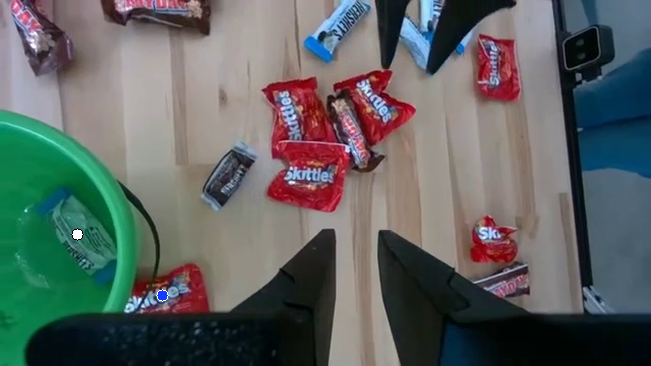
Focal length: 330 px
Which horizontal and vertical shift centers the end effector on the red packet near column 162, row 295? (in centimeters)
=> left 16.5 cm, down 14.3 cm
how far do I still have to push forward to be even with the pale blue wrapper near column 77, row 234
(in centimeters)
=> 14.9 cm
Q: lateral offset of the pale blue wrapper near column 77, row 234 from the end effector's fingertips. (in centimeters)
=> left 22.4 cm
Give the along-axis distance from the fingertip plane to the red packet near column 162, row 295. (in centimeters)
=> 15.4 cm
